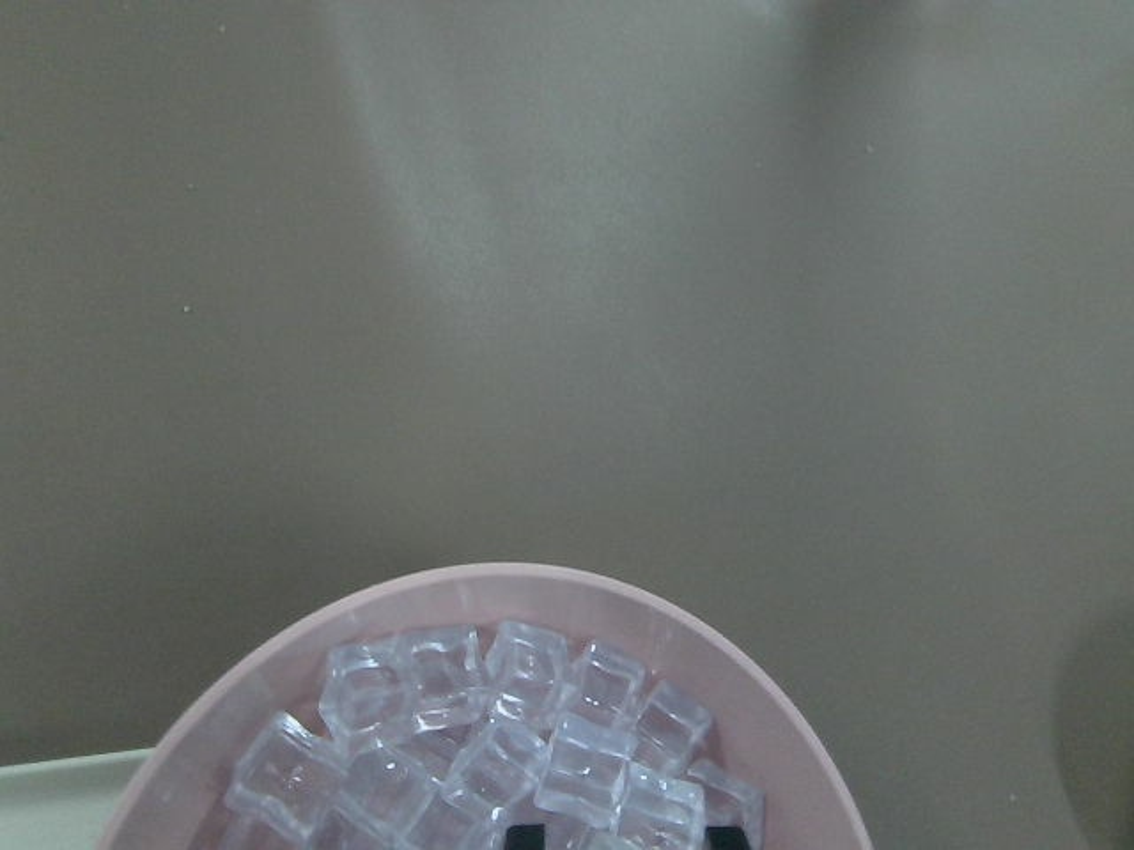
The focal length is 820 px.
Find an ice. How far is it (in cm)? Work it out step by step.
Position in the image: (585, 780)
Opposite edges: (550, 760), (624, 783)
Apparent span = sqrt((624 - 550)^2 + (783 - 760)^2) = 77 px
True span: about 2.2 cm
Distance from the camera = focal length * true span / apparent span = 820 * 2.2 / 77 = 23.4 cm
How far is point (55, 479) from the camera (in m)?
0.292
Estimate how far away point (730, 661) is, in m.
0.245
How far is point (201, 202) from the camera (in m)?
0.342
